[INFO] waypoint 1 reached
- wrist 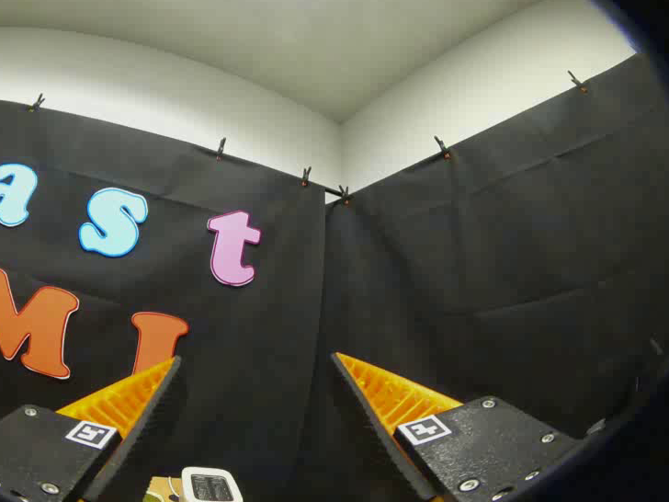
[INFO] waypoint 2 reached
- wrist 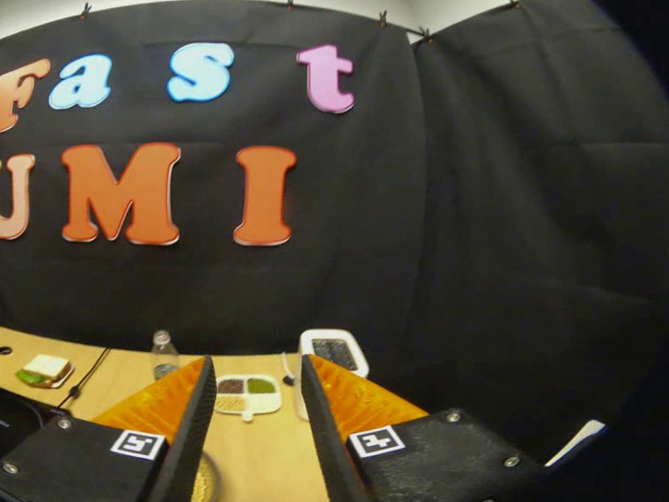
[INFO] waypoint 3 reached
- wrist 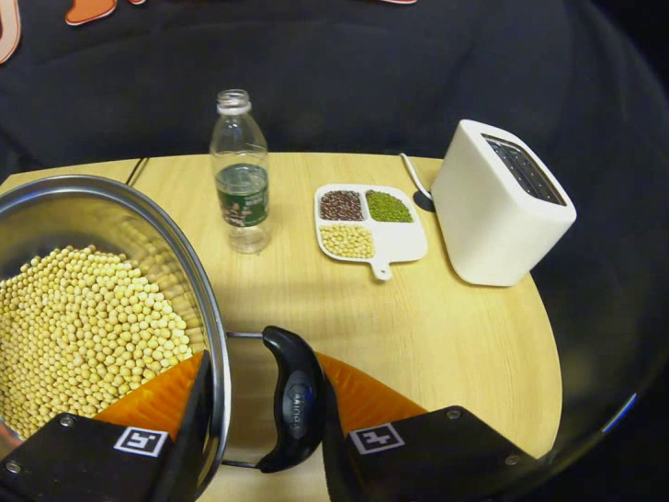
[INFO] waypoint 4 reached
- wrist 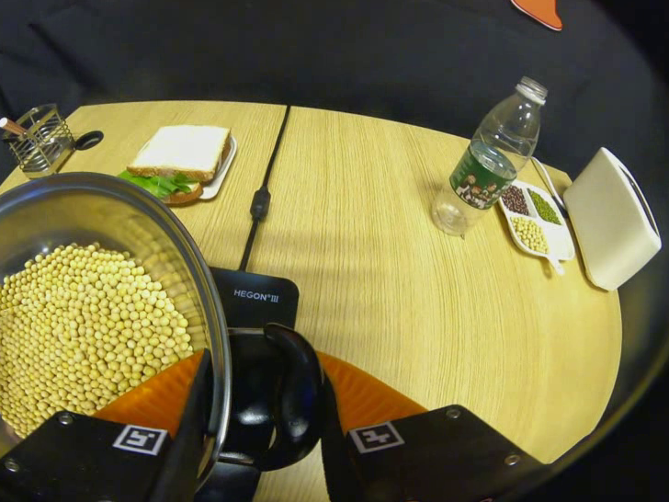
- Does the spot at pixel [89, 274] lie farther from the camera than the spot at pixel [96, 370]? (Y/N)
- Y
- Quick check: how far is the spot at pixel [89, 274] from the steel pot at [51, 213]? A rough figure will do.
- approx. 60 millimetres
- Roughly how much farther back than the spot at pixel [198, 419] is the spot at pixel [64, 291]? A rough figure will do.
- approx. 67 millimetres
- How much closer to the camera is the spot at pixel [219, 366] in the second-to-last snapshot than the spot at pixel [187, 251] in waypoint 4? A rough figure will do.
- 26 millimetres
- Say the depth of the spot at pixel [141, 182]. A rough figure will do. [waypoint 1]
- approx. 651 millimetres
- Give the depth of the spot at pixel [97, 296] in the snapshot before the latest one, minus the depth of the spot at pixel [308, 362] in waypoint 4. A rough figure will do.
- 34 millimetres
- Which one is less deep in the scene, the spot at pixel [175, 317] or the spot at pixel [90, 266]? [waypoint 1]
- the spot at pixel [90, 266]
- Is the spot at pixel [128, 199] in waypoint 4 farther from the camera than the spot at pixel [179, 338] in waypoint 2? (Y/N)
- N
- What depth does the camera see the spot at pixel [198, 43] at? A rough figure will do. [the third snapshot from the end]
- approx. 545 millimetres
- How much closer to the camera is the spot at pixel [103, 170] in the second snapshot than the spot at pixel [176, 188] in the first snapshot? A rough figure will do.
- 175 millimetres
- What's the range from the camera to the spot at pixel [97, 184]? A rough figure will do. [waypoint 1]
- approx. 574 millimetres
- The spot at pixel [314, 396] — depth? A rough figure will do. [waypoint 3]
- approx. 102 millimetres
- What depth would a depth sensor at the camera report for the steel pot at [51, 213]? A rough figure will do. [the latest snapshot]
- approx. 141 millimetres
